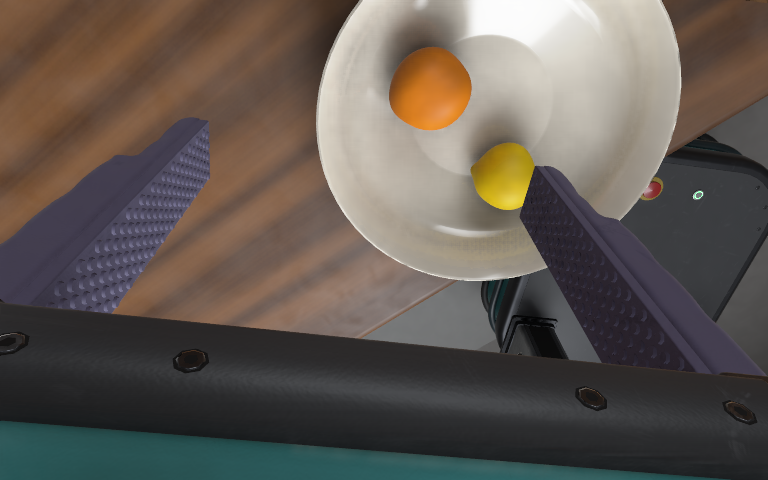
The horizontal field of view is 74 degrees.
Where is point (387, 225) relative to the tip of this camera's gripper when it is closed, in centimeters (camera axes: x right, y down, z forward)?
(0.7, 1.8, 15.6)

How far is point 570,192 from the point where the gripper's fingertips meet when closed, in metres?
0.076

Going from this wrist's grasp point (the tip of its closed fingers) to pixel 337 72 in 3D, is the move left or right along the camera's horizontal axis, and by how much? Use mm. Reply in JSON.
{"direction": "left", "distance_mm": 23}

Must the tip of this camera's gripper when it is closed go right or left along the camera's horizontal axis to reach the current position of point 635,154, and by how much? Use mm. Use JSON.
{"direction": "right", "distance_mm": 171}

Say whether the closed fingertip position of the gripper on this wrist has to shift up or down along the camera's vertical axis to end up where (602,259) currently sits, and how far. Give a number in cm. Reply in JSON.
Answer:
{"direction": "down", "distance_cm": 3.3}

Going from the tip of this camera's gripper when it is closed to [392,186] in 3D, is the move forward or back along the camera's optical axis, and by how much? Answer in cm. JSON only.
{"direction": "forward", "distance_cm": 16.3}

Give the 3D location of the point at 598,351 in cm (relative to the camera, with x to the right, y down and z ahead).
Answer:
(6.0, 3.1, 14.2)

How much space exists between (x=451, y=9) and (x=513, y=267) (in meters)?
0.178

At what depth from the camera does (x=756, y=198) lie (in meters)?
0.971

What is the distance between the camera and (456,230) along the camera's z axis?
0.384m

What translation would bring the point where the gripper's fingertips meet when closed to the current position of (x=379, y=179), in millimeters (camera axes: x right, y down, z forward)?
(1, -15, 158)

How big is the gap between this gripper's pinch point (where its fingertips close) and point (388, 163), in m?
0.159

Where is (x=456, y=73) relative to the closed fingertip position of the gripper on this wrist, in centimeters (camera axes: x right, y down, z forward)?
(4.7, -7.0, 9.5)

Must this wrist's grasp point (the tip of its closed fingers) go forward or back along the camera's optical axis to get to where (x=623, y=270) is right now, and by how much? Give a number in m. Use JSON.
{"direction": "back", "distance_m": 0.069}

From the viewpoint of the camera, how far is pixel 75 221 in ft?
0.382

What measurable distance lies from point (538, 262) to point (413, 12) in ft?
0.617

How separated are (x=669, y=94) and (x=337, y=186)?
0.690 ft

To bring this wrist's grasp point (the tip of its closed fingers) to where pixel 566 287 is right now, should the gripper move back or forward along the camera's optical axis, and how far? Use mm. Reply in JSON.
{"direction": "back", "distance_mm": 42}

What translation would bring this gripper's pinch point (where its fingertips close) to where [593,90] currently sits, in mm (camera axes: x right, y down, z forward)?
(145, -72, 135)

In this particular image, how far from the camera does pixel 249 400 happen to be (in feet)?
0.218
